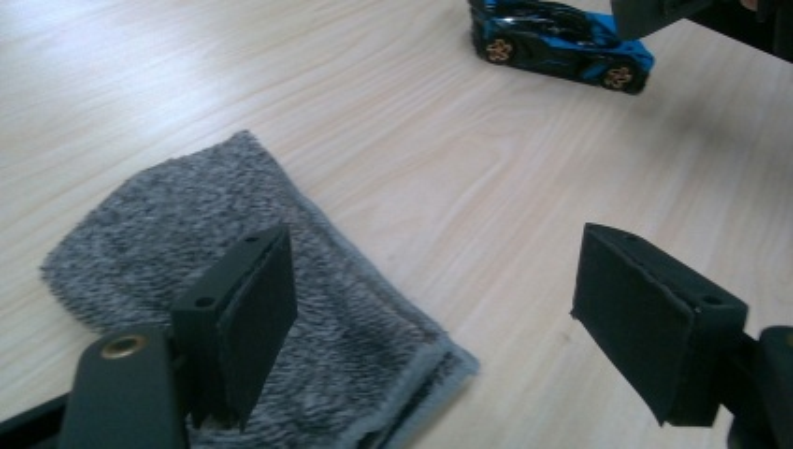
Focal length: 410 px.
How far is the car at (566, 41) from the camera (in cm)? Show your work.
Actual span ≈ 13.6 cm
Opposite edges: (471, 20), (654, 62)
Span in pixels = √((654 - 471)² + (62 - 20)²) = 188 px
Distance = focal length · actual span / span in pixels = 410 · 13.6 / 188 = 29.7 cm
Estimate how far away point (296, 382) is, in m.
0.129
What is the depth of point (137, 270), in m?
0.141
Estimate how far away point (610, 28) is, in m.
0.301
